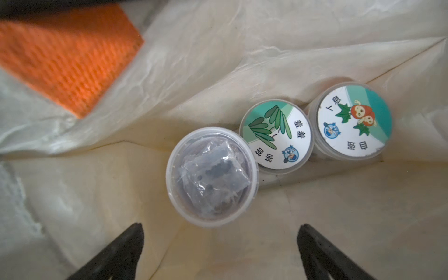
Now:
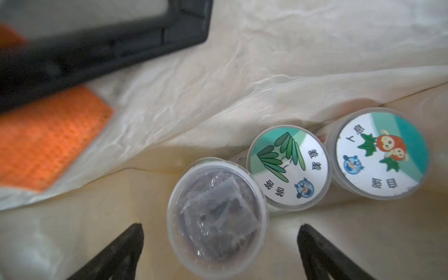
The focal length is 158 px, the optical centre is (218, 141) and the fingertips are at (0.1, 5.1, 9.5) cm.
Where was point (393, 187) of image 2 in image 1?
[365, 149]
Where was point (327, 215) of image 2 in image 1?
[309, 185]
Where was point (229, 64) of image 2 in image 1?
[231, 24]
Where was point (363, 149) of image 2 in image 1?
[340, 117]
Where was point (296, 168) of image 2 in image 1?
[283, 137]
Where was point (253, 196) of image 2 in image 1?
[244, 159]
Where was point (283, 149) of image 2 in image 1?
[272, 120]
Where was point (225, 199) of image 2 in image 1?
[220, 161]
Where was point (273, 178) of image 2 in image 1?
[263, 146]
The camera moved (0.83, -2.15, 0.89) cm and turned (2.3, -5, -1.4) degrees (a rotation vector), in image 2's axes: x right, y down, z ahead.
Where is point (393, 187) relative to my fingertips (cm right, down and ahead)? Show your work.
In image 1: (365, 149)
Lens distortion: small
Corrected for the turn = (365, 149) rotated by (-2.3, 5, 1.4) degrees = (393, 161)
Disparity in y = 161 - 187 = -26 px
Pixels from centre = 161 - 141 = 20 px
Depth = (focal length * move down - pixels from centre * move ahead) / disparity = (158 * (-2.15) - 20 * 0.89) / (-26) = (-339.7 - 17.8) / (-26) = -357.5 / (-26) = 13.8 cm
Right of the camera ≈ 15.4 cm
Down from the camera ≈ 3.8 cm
From the fingertips = (right, down, depth) - fingertips = (15.4, 3.8, 13.8) - (0.1, 5.1, 9.5) = (15.3, -1.3, 4.3) cm
Between the fingers? no
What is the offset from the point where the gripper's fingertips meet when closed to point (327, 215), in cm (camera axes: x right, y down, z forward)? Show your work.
In image 1: (309, 185)
Lens distortion: small, but non-square pixels can throw off triangulation
Depth by eye ≈ 20.1 cm
Right of the camera ≈ 14.0 cm
Down from the camera ≈ 8.9 cm
From the fingertips = (right, down, depth) - fingertips = (14.0, 8.9, 20.1) - (0.1, 5.1, 9.5) = (13.9, 3.8, 10.6) cm
Between the fingers? no
